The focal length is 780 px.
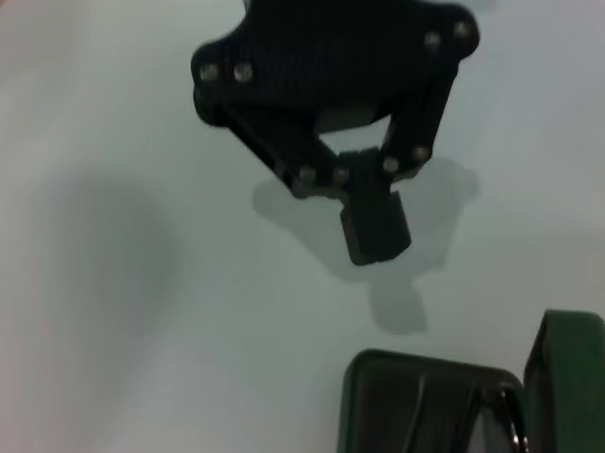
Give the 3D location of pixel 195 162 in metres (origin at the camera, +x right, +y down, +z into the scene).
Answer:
(-0.049, -0.029, 0.357)

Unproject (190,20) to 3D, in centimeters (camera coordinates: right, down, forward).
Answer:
(-5.6, -10.3, 39.3)

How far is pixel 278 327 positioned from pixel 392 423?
2.44 inches

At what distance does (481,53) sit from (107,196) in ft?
0.689

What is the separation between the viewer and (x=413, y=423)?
30.3 centimetres

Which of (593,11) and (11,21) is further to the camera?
(593,11)

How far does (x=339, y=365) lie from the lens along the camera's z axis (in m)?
0.326

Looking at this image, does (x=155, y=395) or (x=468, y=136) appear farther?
(x=468, y=136)

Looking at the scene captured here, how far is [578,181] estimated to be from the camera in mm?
392

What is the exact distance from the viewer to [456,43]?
0.668ft

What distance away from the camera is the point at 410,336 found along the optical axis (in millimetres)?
338

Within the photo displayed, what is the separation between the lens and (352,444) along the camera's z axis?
11.68 inches

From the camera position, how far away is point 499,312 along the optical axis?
35.1 cm

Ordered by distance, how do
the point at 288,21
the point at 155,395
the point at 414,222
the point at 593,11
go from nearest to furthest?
the point at 288,21, the point at 155,395, the point at 414,222, the point at 593,11

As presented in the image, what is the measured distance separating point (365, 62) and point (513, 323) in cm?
19.0

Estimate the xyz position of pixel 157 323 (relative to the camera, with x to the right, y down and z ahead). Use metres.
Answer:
(-0.059, 0.040, 0.320)

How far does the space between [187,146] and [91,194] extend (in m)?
0.049

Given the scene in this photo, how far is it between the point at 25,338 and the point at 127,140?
0.327 ft

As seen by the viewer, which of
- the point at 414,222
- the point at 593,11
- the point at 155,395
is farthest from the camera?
the point at 593,11

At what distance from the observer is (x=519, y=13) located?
437 mm

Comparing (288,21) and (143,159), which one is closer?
(288,21)

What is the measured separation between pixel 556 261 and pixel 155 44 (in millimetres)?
217

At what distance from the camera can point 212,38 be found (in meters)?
0.391
